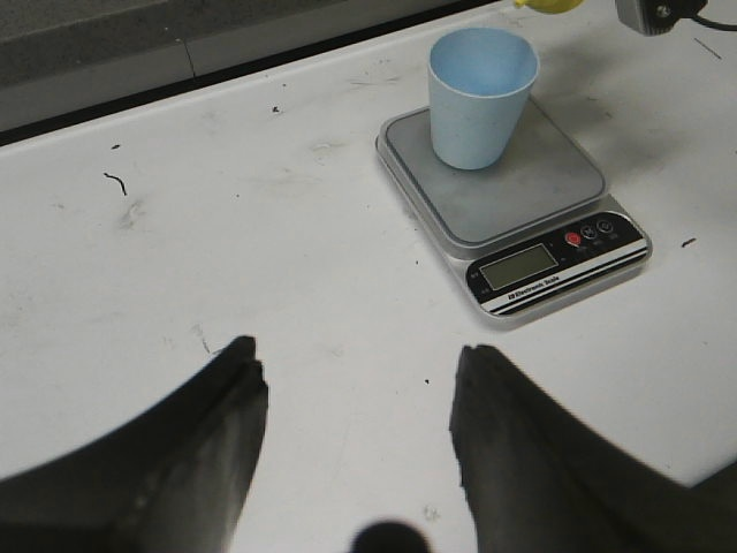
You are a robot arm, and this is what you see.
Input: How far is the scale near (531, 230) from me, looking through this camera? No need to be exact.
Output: Approximately 42 cm.
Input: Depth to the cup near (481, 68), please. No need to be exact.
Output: The camera is 42 cm from the cup near (481, 68).
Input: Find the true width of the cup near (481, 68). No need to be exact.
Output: It's about 7 cm across.
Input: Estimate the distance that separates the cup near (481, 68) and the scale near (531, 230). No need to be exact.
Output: About 13 cm.
